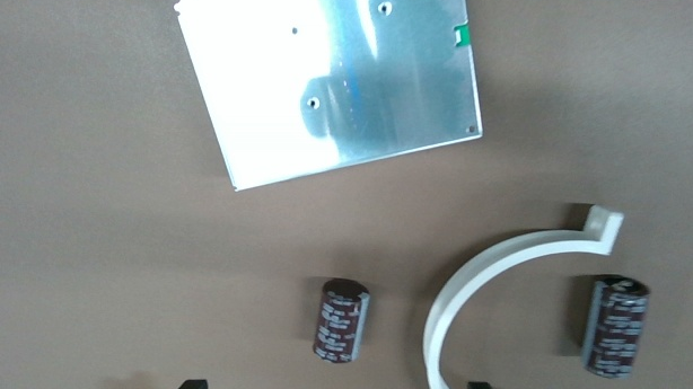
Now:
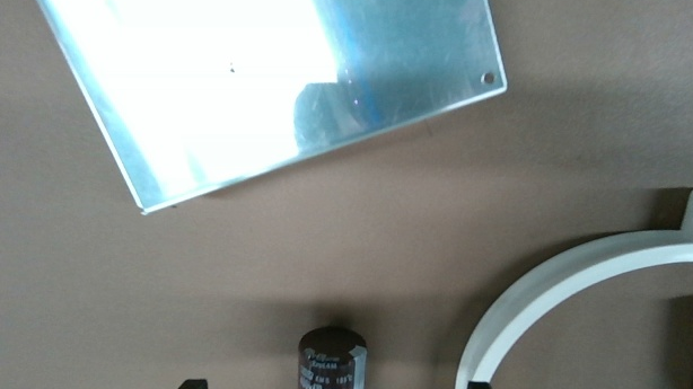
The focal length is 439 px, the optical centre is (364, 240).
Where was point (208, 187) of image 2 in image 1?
[284, 177]
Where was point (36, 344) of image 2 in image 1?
[117, 276]
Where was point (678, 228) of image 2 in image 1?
[581, 229]
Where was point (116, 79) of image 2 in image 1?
[233, 102]
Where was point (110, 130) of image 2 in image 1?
[223, 134]
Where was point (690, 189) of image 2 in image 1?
[590, 205]
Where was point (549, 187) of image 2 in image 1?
[502, 195]
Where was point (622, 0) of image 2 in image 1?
[560, 79]
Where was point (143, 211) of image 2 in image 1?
[236, 189]
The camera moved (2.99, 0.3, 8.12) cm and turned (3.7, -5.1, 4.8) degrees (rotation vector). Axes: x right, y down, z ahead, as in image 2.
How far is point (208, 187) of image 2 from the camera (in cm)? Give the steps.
In image 1: (284, 177)
Lens distortion: small
Without the rotation = (284, 177) rotated by (-3.7, 5.1, -4.8) degrees = (320, 211)
Parallax in x = 320 - 208 = 112 px
Pixels from centre = 320 - 364 = -44 px
Depth = (focal length · move right - pixels from centre · move ahead) / parallax = (439 · 2.99 - (-44) · 8.12) / 112 = (1312.61 - (-357.28)) / 112 = 1669.89 / 112 = 14.9 cm
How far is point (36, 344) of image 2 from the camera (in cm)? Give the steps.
In image 1: (117, 276)
Lens distortion: small
Without the rotation = (117, 276) rotated by (-3.7, 5.1, -4.8) degrees = (169, 321)
Parallax in x = 169 - 36 = 133 px
Pixels from centre = 169 - 364 = -195 px
Depth = (focal length · move right - pixels from centre · move ahead) / parallax = (439 · 2.99 - (-195) · 8.12) / 133 = (1312.61 - (-1583.4)) / 133 = 2896.01 / 133 = 21.8 cm
